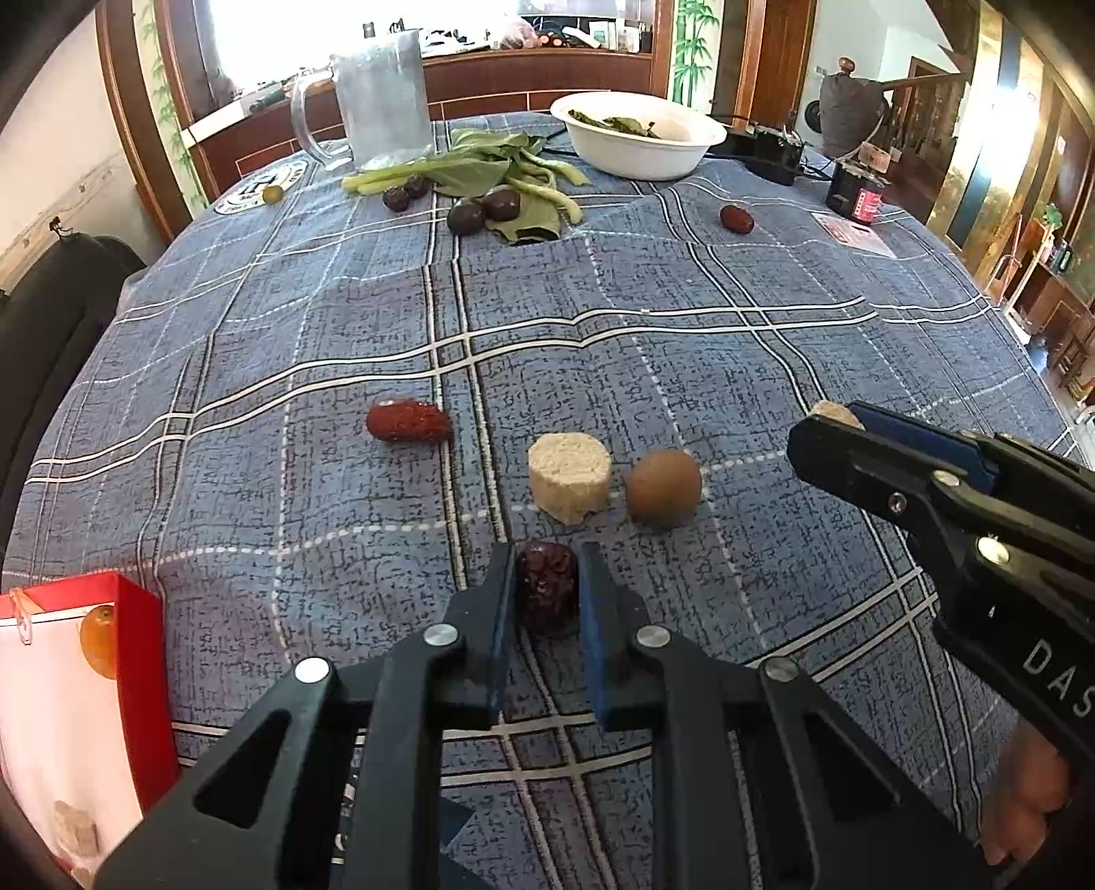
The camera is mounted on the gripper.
If the arm picks up the red date at pixel (408, 420) and sets it down on the brown round fruit at pixel (664, 487), is its sideways motion in the image rightward?
=> yes
If you read the image row by row starting at the top edge, which of the red date at pixel (408, 420) or the dark wrinkled date at pixel (546, 586) comes up first?
=> the red date
If the red date at pixel (408, 420) were slid straight toward the brown round fruit at pixel (664, 487), would it move left or right across the image?
=> right
